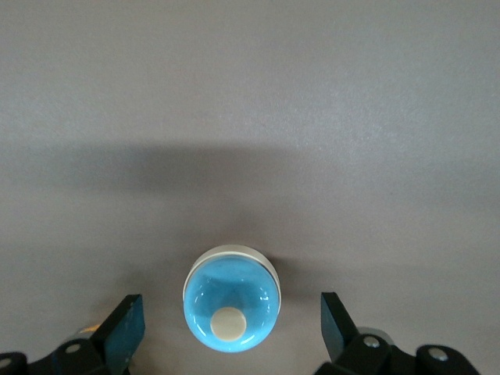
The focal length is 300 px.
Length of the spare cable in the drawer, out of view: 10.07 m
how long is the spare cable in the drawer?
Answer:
10.07 m
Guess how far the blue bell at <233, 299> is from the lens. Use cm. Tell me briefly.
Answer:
About 17.0cm from the camera.
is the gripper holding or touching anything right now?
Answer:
No, the fingers are open and not touching anything.
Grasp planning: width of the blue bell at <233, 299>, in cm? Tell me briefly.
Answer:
Just about 5.8cm.
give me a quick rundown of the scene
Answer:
A shiny, round blue object with a cream rim and a cream round spot sits on a plain grey surface. Two black gripper fingers come in from the lower left and lower right, with the object between them. Soft shadows fall across the surface.
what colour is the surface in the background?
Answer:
The surface is a plain grey.
